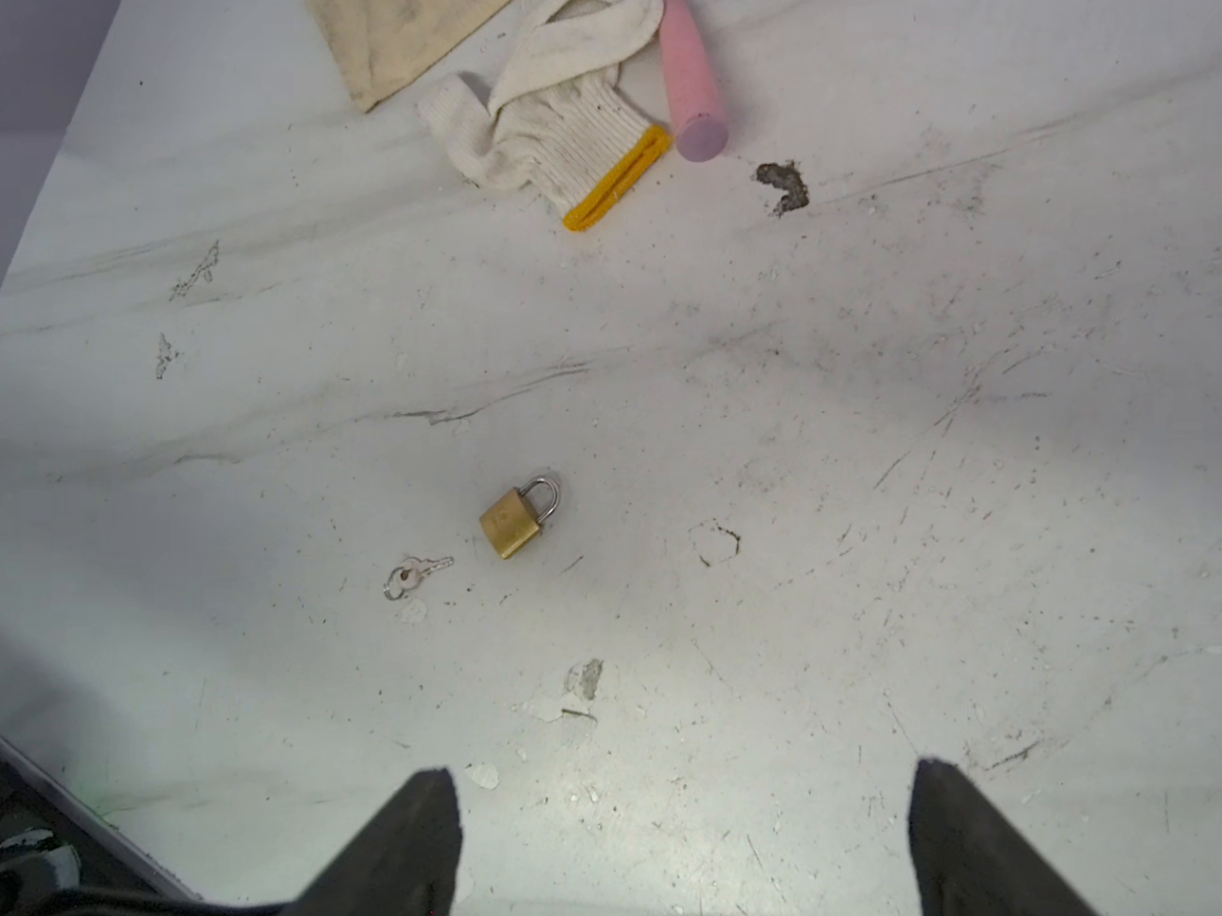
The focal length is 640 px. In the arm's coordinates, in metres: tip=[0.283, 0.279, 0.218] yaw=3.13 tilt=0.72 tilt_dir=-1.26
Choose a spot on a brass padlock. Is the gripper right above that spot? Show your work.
Brass padlock: at (513, 521)
Spot straight below the gripper: (791, 649)
Gap right in the picture ≈ -0.133 m
Gap up in the picture ≈ 0.055 m
Picture right, in the arm's axes = (cos(yaw), sin(yaw)) = (cos(3.13), sin(3.13)) = (-1.000, 0.012)
Picture up, in the arm's axes = (-sin(yaw), cos(yaw)) = (-0.012, -1.000)
Move = gap right × picture right + gap up × picture up = -0.133 × (-1.000, 0.012) + 0.055 × (-0.012, -1.000) = (0.132, -0.057) m
Goal = tip + move = (0.283, 0.279) + (0.132, -0.057) = (0.415, 0.222) m
Distance to move = √(0.132² + (-0.057)²) = 0.144 m
Lined up (within 0.02 m)? 0.144 ≥ 0.02, so no
